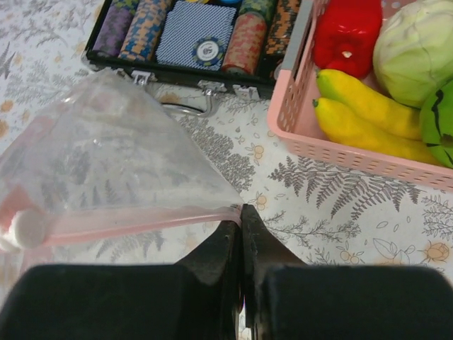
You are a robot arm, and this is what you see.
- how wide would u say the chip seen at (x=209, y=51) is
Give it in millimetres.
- approximately 40 millimetres
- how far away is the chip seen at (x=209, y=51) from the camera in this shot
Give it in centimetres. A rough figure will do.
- approximately 38 centimetres
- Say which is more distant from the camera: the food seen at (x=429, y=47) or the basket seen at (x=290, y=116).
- the basket
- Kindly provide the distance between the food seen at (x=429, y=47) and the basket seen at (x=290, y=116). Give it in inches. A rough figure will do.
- approximately 5 inches
